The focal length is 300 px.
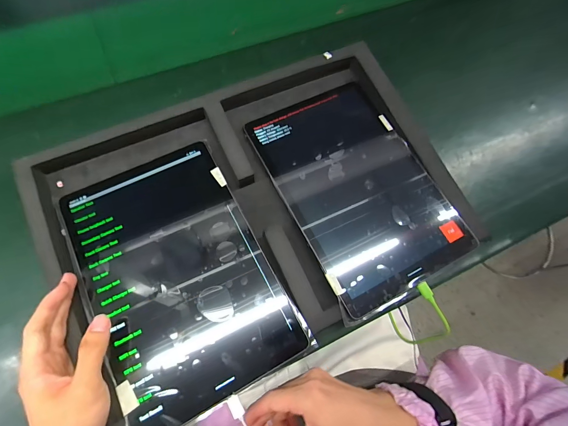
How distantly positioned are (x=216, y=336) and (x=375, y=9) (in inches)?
19.66

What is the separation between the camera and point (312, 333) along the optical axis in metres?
0.29

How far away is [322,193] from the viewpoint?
0.34 metres

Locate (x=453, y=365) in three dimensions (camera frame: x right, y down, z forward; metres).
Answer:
(0.200, 0.180, 0.354)

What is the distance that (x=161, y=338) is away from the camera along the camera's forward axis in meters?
0.28

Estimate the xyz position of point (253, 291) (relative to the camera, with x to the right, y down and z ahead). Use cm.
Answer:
(-3.0, 7.7, 29.6)

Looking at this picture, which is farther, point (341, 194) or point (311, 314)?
point (341, 194)

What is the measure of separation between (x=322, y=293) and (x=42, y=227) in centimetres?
28.4

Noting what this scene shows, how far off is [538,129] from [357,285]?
1.236 feet

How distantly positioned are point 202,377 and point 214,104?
28.7cm

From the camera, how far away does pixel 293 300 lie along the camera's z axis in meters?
0.30

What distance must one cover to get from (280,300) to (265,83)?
261mm

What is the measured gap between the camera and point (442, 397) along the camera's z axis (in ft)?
0.98

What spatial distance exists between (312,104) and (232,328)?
0.28 m

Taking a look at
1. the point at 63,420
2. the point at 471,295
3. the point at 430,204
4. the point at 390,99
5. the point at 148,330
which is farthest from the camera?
the point at 471,295

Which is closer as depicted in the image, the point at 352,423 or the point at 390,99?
the point at 352,423

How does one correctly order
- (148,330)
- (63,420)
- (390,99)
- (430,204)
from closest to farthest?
(63,420)
(148,330)
(430,204)
(390,99)

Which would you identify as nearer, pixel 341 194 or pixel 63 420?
pixel 63 420

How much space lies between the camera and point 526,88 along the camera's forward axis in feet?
1.49

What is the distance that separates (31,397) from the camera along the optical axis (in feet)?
0.75

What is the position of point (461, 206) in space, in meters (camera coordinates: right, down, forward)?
(0.211, -0.008, 0.358)

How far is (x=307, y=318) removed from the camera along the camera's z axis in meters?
0.30

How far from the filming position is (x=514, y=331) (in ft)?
4.02
